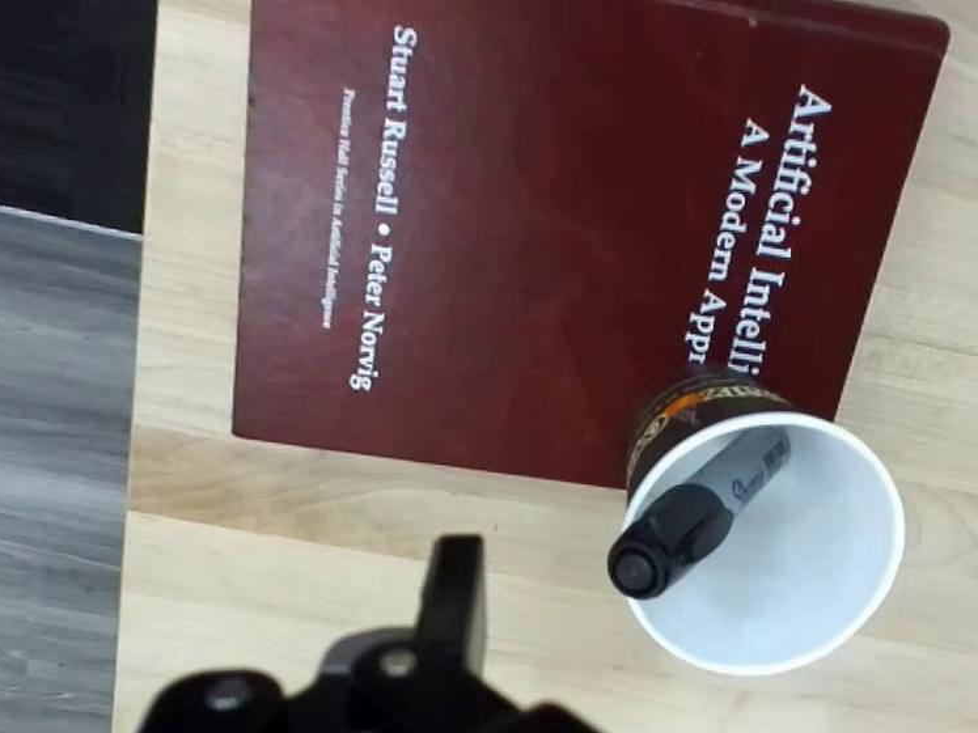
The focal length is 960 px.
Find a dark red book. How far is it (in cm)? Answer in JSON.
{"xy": [575, 187], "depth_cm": 35.4}
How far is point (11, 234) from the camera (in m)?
1.199
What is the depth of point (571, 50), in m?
0.337
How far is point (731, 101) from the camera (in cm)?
34.5
